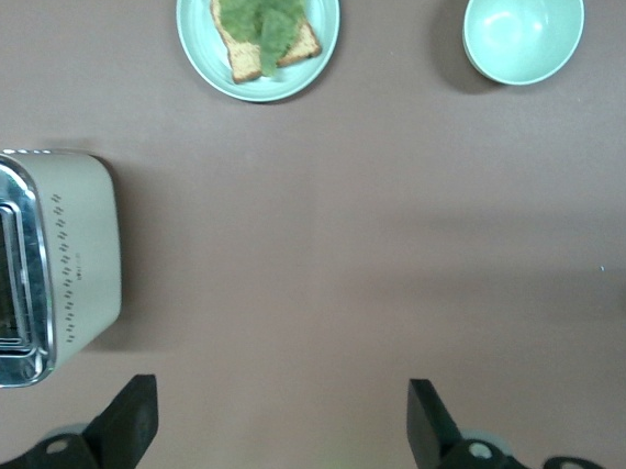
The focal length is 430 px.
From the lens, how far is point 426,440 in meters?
0.123

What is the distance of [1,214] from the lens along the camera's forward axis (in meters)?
0.416

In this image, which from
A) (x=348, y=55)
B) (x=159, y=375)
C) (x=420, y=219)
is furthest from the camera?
(x=159, y=375)

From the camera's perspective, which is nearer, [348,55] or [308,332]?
[348,55]

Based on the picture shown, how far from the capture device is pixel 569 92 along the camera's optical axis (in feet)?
1.822

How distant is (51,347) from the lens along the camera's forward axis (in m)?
0.443

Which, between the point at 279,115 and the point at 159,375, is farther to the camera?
the point at 159,375

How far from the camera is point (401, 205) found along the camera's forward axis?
0.584m

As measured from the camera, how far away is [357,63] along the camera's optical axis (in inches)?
21.74

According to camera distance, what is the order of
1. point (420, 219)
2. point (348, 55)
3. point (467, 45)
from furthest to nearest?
point (420, 219) > point (348, 55) > point (467, 45)

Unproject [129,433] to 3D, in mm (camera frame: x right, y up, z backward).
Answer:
(-56, -61, -128)

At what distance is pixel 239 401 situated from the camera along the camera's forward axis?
641 mm

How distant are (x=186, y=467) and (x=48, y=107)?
57.0 cm

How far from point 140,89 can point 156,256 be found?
0.227 meters

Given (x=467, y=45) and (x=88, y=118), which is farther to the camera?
(x=88, y=118)

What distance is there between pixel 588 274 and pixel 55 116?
0.766 meters

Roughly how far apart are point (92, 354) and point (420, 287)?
49.3cm

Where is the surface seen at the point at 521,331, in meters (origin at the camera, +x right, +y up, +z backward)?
(0.302, -0.141, -0.615)

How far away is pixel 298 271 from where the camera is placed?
1.978 feet

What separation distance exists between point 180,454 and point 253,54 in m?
0.599

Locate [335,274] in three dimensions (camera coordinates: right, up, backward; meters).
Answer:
(0.032, -0.056, -0.602)

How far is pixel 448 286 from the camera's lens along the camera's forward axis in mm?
603

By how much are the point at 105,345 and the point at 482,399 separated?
570 mm
